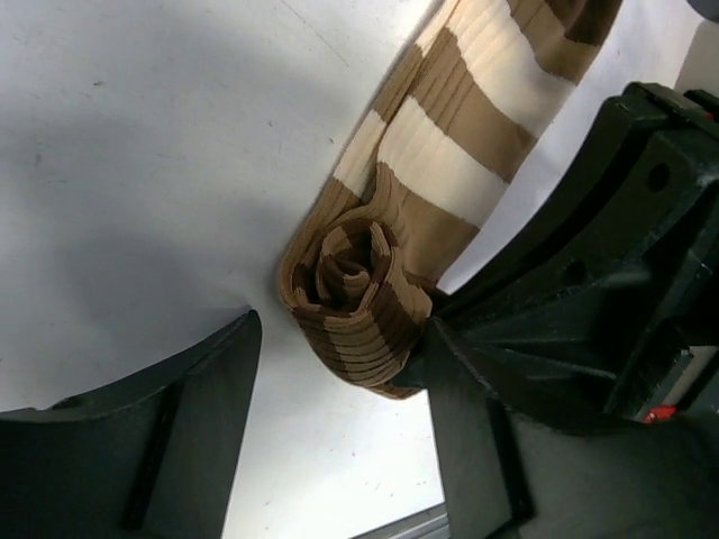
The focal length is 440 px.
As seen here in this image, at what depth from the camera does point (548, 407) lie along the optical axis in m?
0.075

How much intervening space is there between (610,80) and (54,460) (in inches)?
10.72

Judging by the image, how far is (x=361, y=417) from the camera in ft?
0.742

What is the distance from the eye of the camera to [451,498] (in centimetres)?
10.3

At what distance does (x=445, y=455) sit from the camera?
11.0cm

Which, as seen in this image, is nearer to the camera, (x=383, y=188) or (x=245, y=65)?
(x=245, y=65)

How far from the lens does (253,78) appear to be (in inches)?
4.58

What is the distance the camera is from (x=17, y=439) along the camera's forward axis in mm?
46

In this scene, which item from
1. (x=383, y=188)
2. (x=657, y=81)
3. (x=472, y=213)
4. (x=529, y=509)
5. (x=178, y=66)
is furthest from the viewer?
(x=657, y=81)

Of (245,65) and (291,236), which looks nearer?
(245,65)

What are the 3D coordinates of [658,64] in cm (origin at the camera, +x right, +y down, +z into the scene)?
(17.4, -12.0, 25.1)

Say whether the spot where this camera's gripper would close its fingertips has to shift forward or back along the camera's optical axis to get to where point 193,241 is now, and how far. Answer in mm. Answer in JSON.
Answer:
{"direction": "back", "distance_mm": 22}

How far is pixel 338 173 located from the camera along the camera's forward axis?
0.147 meters

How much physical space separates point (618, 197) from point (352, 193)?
3.17 inches

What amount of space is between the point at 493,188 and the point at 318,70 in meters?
0.105

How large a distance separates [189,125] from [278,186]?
0.106 ft

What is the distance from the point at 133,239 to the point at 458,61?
121 mm

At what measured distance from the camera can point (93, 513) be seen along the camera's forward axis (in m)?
0.062

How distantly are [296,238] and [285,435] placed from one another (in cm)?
9.7

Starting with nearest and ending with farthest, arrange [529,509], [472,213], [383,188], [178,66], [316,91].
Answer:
[529,509], [178,66], [316,91], [383,188], [472,213]

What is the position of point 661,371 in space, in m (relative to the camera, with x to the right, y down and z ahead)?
(0.090, 0.029, 0.129)

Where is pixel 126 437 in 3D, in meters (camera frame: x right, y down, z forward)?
(-0.035, 0.025, 0.065)

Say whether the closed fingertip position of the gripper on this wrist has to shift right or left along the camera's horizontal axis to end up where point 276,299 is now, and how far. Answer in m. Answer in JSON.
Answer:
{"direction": "left", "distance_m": 0.023}

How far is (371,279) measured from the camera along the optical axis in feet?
0.468

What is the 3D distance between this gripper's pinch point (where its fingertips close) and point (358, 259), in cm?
2.4

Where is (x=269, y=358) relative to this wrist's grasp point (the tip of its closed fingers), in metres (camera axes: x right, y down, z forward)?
(-0.028, 0.015, 0.018)
